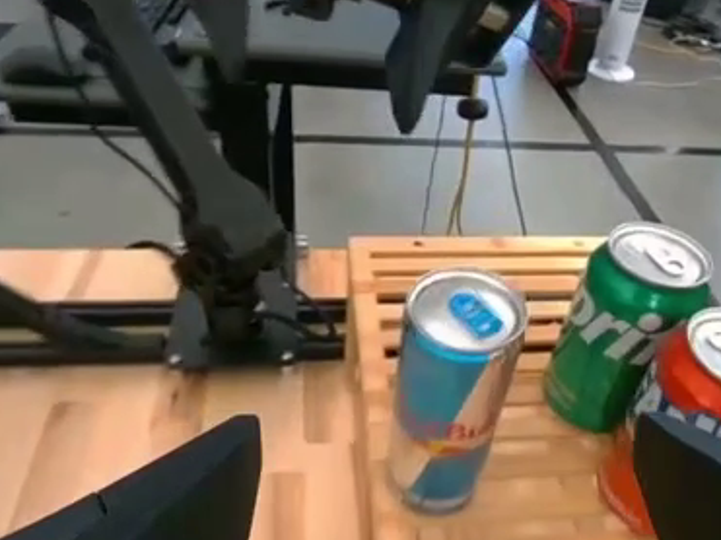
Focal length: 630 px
Prompt: Which is farther from the fingertips of the gripper in this image, the green can at (624, 335) or the blue-and-silver can at (455, 393)?
Response: green can

Prompt: In this image, should the gripper shift left or right to widen the gap between itself and the red can at (712, 412)?
Response: left

